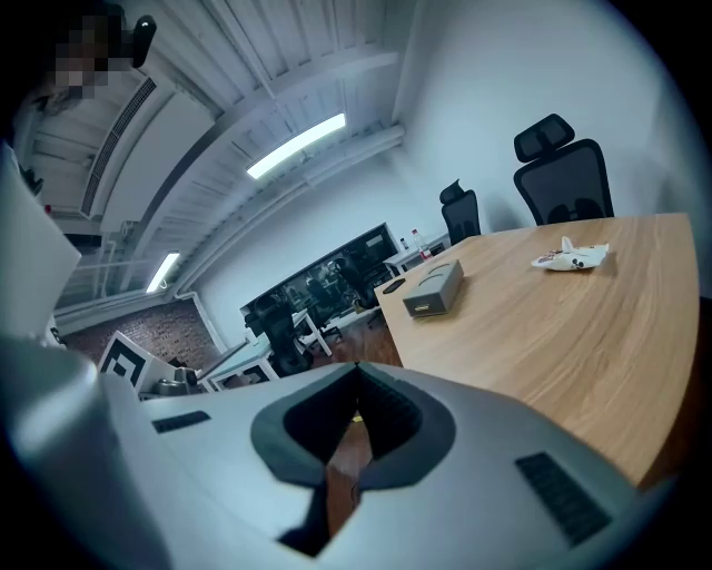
For point x=497, y=222 versus point x=309, y=233, closer to the camera is point x=497, y=222.
From the lens, point x=241, y=293 is about 3.2 metres away.
The range from the camera to point x=415, y=246 is 2.4 metres.
The z-distance from the camera to point x=259, y=292 is 3.2 metres.
As the crow flies, point x=304, y=261 to point x=302, y=212 is 0.9 metres.
The camera sees point x=302, y=212 at a depth of 2.9 metres.
